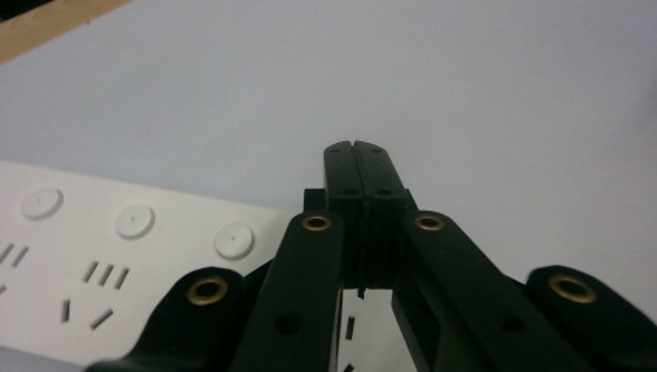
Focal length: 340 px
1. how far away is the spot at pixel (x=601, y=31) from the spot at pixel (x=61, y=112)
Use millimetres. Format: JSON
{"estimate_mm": 388}
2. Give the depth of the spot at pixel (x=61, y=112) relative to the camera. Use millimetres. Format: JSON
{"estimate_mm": 212}
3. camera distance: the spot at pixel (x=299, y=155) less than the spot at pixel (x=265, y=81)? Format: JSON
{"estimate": true}
